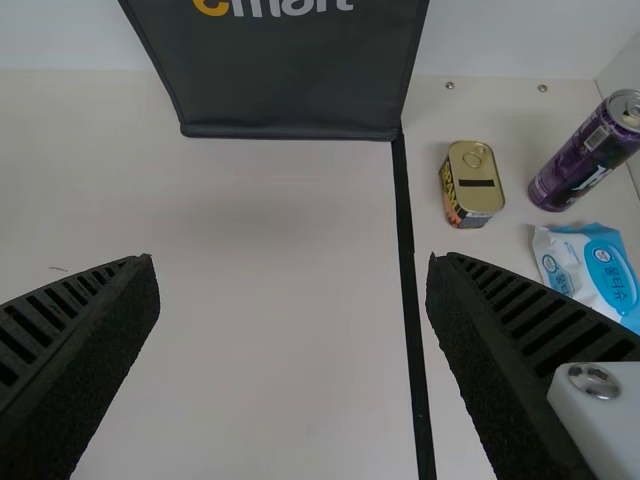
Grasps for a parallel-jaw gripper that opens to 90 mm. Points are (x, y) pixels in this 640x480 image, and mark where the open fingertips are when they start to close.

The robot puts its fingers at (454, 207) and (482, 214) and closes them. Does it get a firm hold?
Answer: No

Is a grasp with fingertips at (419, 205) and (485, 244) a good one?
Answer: No

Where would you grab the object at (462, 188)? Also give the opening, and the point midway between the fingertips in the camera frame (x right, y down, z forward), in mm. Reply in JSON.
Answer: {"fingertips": [[435, 181], [500, 216]], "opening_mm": 89, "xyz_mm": [181, -51, 485]}

